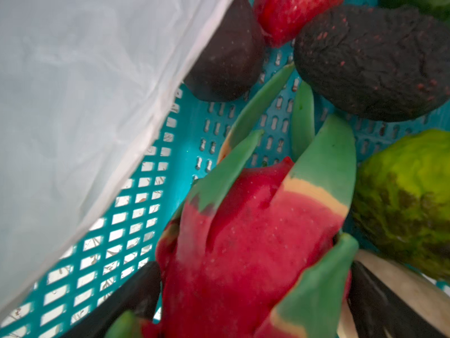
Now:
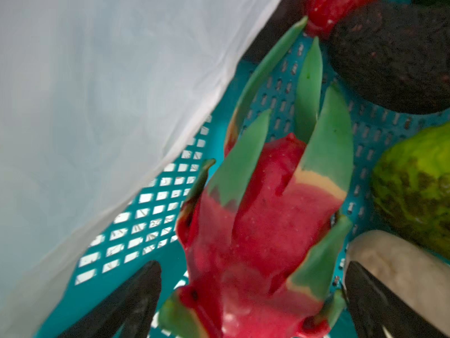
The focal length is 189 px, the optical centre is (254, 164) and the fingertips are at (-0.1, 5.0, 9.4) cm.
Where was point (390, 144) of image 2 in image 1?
[366, 153]
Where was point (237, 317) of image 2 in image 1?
out of view
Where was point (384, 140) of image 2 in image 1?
[360, 149]
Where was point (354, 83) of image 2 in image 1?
[325, 93]
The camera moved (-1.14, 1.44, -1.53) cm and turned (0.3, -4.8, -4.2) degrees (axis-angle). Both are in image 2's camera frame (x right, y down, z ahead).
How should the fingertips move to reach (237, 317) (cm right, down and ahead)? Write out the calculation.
Same point in image 1: out of view, so can't triangulate
Estimated depth ≈ 8.8 cm
Right of the camera ≈ -0.8 cm
Down from the camera ≈ 6.6 cm
From the fingertips = (right, down, depth) − fingertips = (-0.8, 6.6, 8.8) − (-0.1, 5.0, 9.4) = (-0.7, 1.6, -0.6) cm
Would the fingertips close on that exact spot? maybe
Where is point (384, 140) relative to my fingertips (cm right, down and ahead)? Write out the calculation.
Same point in image 1: (360, 149)
Lens distortion: small
Without the rotation = (360, 149) rotated by (-0.3, 4.8, 4.2) degrees = (383, 158)
Shift in y = 158 − 140 = 18 px
Pixels from centre = 158 − 164 = -6 px
Depth = (focal length × move down − pixels from centre × move ahead) ÷ shift = (189 × 1.44 − (-6) × (-1.53)) ÷ 18 = (272.16 − 9.18) ÷ 18 = 262.98 ÷ 18 = 14.6 cm
Right of the camera ≈ 10.1 cm
Down from the camera ≈ -1.7 cm
From the fingertips = (right, down, depth) − fingertips = (10.1, -1.7, 14.6) − (-0.1, 5.0, 9.4) = (10.2, -6.7, 5.2) cm
Would the fingertips close on that exact spot? no
